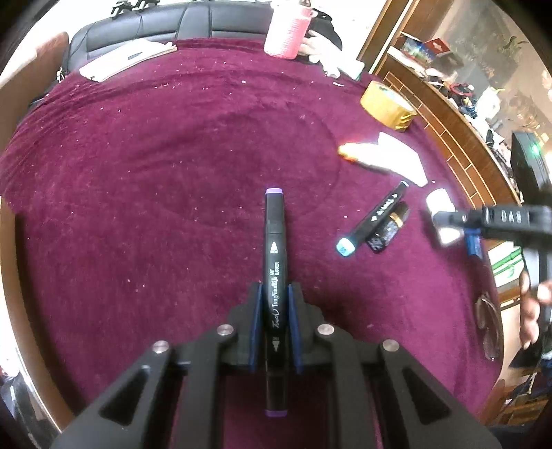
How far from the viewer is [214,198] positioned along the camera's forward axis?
16.3 cm

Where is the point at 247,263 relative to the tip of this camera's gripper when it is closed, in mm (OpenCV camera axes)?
(-19, -13, 17)

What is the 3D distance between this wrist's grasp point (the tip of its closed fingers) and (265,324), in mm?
27

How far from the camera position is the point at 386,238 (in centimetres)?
16.9

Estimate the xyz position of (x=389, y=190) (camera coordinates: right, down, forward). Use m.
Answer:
(0.138, -0.051, 0.227)

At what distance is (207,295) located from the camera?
0.428 ft

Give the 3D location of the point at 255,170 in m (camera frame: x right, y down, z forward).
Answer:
(-0.018, -0.056, 0.186)

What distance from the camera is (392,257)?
18.3cm

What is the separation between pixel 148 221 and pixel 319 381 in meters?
0.171

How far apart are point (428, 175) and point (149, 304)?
1.329ft

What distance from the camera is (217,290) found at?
0.134 m

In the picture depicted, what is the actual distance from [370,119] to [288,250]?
0.991ft

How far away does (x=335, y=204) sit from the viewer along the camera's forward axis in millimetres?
192

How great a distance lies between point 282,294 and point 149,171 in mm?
152

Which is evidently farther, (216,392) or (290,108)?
(290,108)

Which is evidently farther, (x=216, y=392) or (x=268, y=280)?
(x=268, y=280)

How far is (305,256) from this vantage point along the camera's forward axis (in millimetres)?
161

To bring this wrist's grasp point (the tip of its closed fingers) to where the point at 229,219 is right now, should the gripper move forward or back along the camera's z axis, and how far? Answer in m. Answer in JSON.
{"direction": "forward", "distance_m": 0.028}

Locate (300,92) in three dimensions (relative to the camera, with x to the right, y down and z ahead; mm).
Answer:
(41, -224, 284)

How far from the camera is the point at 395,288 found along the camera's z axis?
0.169m

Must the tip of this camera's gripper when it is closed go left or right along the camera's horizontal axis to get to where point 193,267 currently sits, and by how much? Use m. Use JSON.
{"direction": "left", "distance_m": 0.056}

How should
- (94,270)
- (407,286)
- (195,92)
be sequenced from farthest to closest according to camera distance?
(195,92), (407,286), (94,270)

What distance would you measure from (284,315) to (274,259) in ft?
0.108

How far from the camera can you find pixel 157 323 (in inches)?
4.44

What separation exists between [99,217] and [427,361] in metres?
0.328

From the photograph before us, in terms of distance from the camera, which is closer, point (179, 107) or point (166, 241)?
point (166, 241)

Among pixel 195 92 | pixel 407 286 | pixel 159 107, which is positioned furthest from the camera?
pixel 195 92
